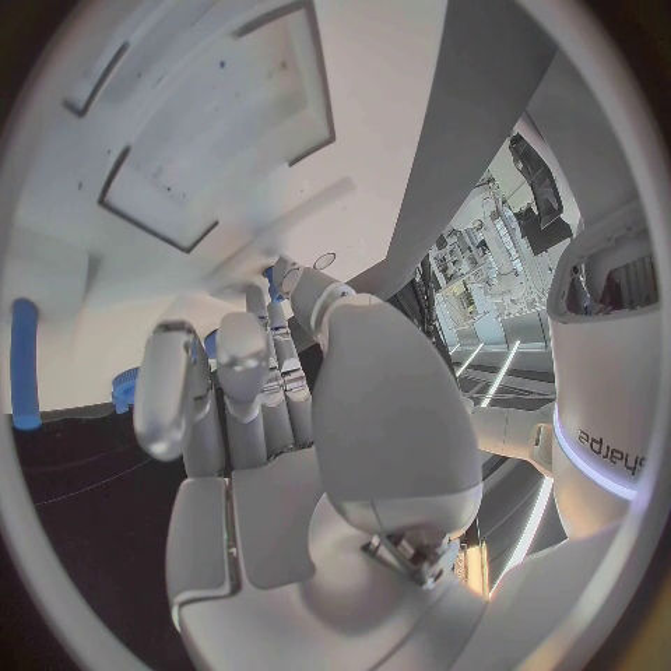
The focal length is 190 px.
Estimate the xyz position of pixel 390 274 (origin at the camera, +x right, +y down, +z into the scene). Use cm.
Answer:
(12.7, -9.8, 36.6)

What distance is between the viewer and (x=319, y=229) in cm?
12.8

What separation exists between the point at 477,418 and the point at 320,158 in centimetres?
51.1

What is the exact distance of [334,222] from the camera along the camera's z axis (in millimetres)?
130

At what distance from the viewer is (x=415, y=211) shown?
176 millimetres

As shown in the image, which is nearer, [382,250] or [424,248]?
[382,250]

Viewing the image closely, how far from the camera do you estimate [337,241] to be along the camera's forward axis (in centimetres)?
15.5

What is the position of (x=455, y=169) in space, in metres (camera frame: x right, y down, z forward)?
(0.123, -0.129, 0.132)

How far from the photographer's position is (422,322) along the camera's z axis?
0.66 metres

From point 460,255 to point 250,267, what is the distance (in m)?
3.37

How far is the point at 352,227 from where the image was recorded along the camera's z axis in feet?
0.49

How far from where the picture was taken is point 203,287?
0.11 m

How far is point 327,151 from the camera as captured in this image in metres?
0.08

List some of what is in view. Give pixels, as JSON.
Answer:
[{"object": "board", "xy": [211, 113]}, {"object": "blue peg", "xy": [25, 364]}]

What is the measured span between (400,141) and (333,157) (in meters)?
0.05

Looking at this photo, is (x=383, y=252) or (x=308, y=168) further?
(x=383, y=252)

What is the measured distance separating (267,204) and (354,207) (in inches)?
2.70

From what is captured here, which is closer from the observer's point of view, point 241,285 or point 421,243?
point 241,285
